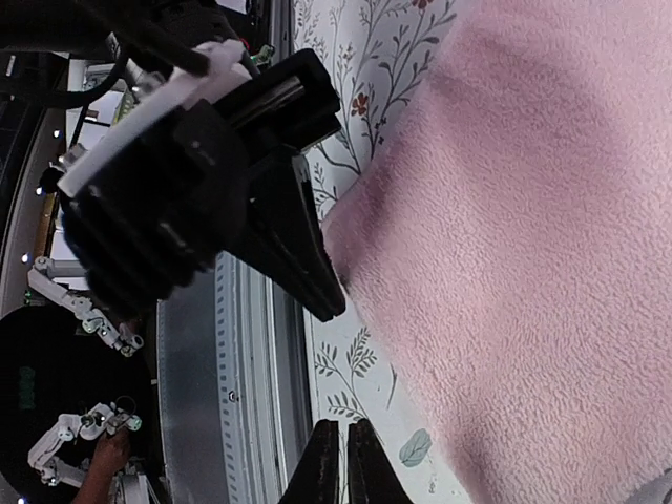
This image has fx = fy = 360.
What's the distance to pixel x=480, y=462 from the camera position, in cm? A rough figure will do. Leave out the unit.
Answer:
10
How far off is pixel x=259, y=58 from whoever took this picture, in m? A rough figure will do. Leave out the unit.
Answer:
0.33
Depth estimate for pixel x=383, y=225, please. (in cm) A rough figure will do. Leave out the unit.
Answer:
16
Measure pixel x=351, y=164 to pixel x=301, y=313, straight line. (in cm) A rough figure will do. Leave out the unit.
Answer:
11
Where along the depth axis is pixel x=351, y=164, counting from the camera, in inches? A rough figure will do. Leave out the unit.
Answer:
8
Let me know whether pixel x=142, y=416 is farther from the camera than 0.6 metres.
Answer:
Yes.
